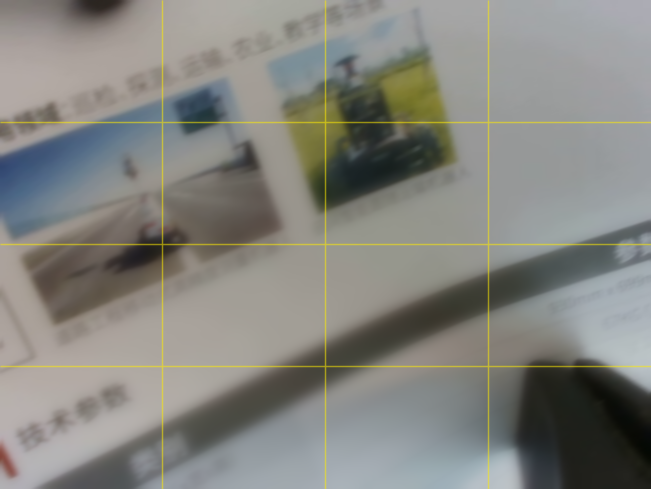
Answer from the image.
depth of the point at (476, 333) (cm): 11.3
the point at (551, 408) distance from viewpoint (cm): 9.4
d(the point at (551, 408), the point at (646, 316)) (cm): 4.1
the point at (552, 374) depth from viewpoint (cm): 10.4
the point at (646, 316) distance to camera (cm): 12.1
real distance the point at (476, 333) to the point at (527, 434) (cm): 1.9
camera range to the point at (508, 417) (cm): 11.7
